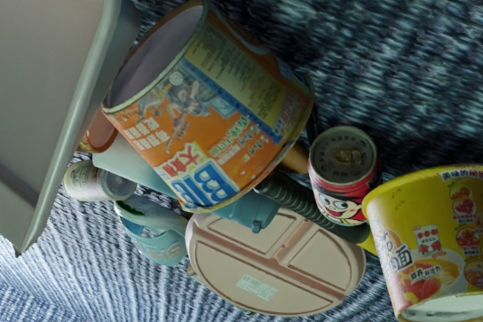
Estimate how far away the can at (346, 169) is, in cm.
76.3
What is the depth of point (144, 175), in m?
0.897
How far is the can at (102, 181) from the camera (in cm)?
111.5
